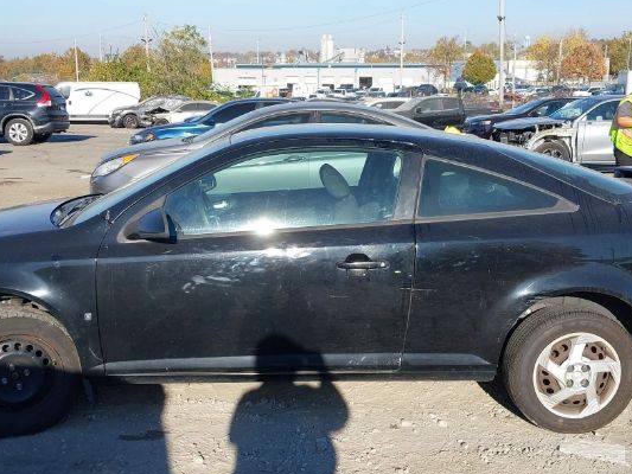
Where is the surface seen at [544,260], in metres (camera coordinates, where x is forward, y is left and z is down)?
(3.80, -1.17, 0.12)

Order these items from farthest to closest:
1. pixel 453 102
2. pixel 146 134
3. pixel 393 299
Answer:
pixel 453 102
pixel 146 134
pixel 393 299

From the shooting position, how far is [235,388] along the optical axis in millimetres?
4496

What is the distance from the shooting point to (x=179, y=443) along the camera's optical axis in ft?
12.5

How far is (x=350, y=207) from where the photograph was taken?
3.89m

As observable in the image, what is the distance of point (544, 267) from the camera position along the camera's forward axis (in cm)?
380

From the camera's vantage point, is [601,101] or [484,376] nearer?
[484,376]

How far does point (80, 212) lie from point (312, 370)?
1.60m

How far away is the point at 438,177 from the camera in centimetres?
393

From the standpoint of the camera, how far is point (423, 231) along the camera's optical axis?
3805mm

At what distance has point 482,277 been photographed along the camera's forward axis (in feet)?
12.4

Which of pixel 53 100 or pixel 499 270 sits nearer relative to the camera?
pixel 499 270

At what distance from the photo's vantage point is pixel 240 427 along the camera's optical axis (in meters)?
4.00

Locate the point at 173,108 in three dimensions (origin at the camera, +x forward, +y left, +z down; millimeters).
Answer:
(29081, 5527, -4997)

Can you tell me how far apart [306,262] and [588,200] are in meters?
1.56

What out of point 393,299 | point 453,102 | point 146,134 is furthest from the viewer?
point 453,102

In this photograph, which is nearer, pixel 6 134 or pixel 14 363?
pixel 14 363

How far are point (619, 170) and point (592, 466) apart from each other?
2.37 metres

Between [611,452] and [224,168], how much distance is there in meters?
2.47

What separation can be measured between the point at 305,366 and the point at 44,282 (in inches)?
54.3

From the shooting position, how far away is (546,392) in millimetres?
3879

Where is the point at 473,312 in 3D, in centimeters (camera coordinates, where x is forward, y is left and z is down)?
(381, -81, 39)

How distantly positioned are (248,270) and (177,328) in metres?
0.47
